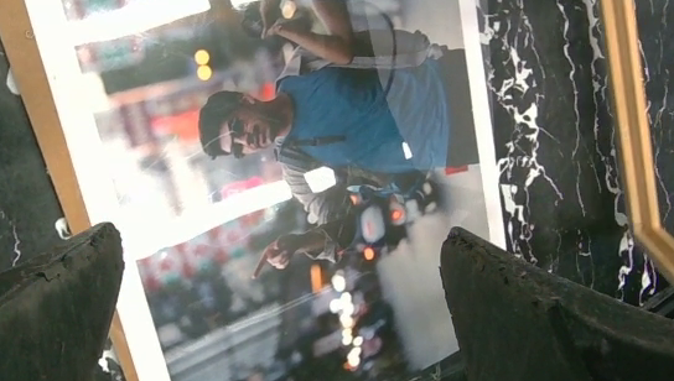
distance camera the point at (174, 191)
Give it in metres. 0.300 m.
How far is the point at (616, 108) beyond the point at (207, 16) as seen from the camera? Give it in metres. 0.207 m.
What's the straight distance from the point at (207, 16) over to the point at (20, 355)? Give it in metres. 0.242 m.
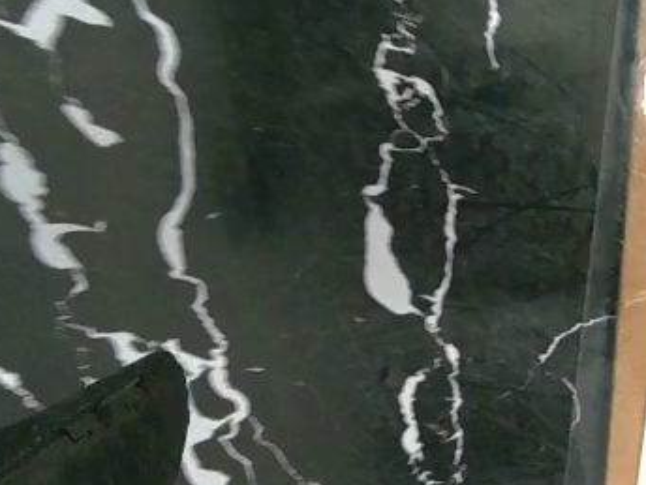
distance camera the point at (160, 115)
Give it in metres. 0.161 m.
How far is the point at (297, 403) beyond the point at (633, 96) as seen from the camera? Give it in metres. 0.045 m.
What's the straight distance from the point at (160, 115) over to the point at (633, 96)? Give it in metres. 0.089 m.
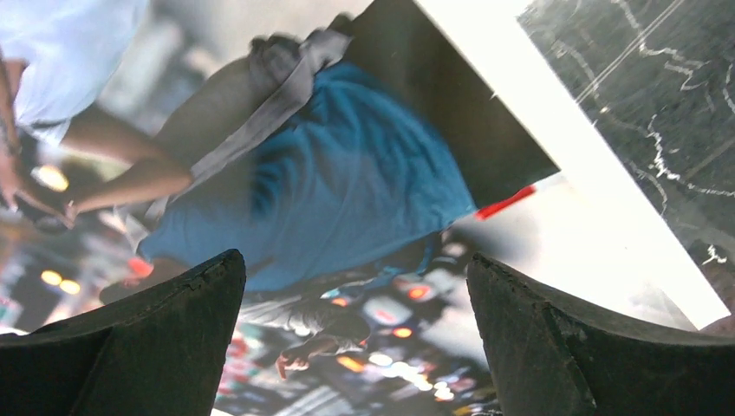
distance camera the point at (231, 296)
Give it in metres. 0.134 m.
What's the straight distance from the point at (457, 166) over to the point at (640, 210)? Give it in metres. 0.080 m.
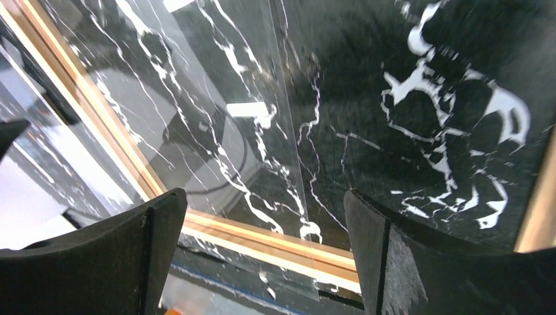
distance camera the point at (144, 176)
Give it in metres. 0.302 m.
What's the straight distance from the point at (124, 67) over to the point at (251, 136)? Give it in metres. 0.110 m.
